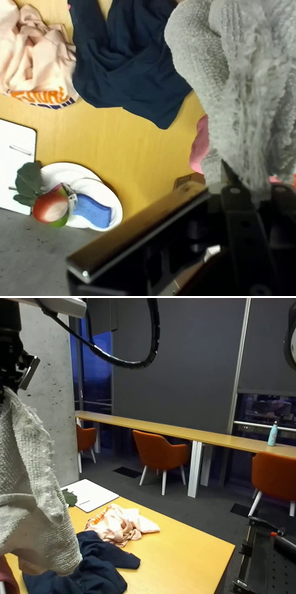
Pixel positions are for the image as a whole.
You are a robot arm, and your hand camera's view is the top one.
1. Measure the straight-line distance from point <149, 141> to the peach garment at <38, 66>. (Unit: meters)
About 0.300 meters.
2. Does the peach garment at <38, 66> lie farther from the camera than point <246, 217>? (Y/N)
Y.
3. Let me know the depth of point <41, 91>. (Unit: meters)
About 0.702 meters.
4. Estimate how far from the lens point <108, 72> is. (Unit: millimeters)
About 614 millimeters.
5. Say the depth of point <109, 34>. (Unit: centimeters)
About 64.0 centimeters.
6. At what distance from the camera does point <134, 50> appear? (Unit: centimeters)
About 60.9 centimeters.
